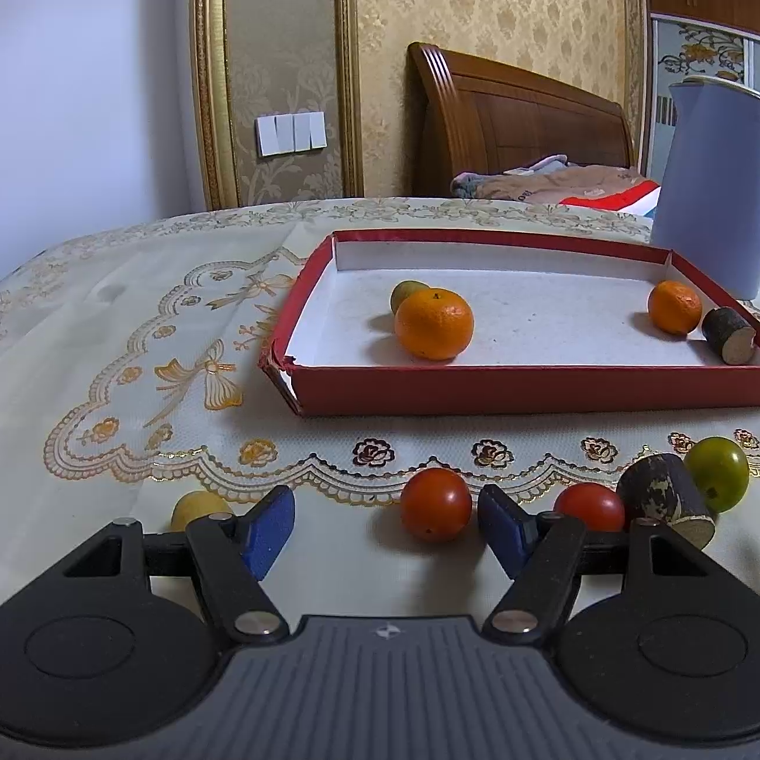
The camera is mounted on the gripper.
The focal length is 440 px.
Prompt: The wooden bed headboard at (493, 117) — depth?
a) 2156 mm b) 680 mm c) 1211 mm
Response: c) 1211 mm

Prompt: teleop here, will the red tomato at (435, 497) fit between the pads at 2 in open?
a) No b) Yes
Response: b) Yes

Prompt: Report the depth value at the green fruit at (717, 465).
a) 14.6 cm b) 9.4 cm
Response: a) 14.6 cm

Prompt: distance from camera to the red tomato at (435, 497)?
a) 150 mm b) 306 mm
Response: a) 150 mm

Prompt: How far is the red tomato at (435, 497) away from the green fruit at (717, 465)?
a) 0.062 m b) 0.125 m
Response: b) 0.125 m

